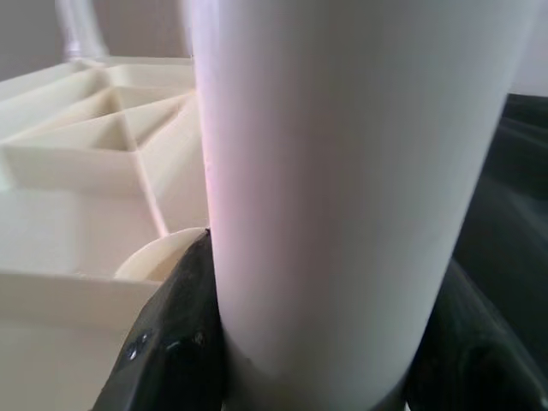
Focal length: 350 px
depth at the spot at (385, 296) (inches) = 2.0
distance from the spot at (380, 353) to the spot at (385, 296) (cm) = 1.0
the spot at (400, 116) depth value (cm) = 4.5
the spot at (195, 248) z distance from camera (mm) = 72
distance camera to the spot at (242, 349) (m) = 0.059
